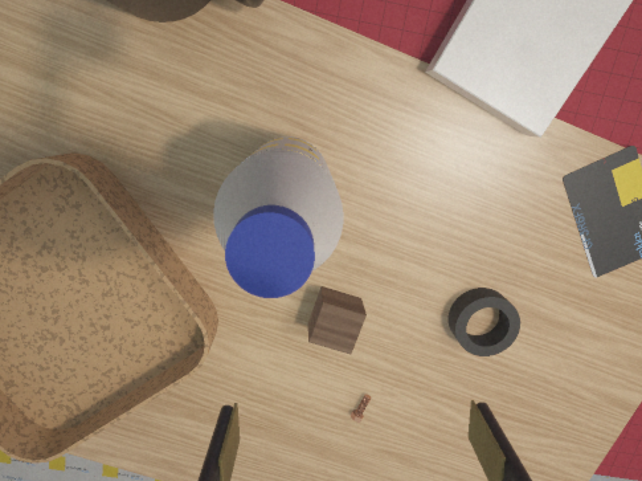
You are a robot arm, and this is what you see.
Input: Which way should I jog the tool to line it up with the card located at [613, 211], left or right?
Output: right
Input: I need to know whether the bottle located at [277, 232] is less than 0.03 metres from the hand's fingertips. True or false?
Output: False.
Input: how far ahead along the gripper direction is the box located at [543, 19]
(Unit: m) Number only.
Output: 0.196
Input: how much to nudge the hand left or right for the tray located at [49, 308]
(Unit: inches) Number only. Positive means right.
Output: -8.4
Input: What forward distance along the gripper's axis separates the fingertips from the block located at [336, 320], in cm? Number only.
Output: 18.3
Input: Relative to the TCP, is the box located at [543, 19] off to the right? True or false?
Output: True.
